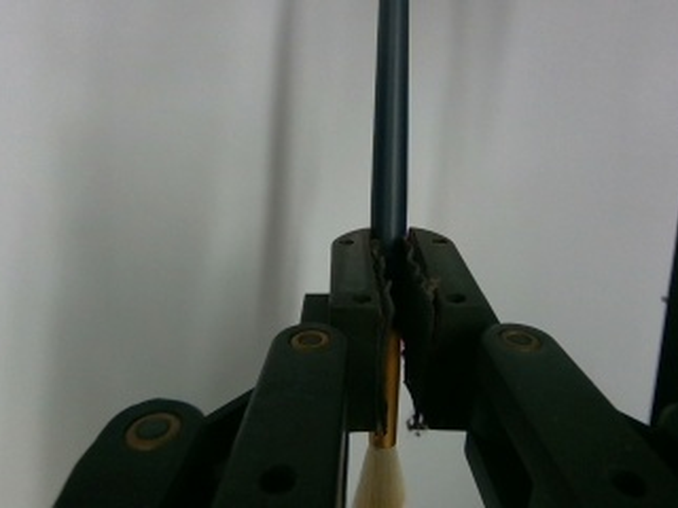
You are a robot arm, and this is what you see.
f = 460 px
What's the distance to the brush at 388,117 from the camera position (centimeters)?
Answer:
around 9.3 centimeters
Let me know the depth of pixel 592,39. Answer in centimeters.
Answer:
around 18.6 centimeters
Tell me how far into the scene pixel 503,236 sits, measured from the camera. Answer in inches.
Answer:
around 7.5 inches
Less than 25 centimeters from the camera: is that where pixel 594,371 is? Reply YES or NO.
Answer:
YES
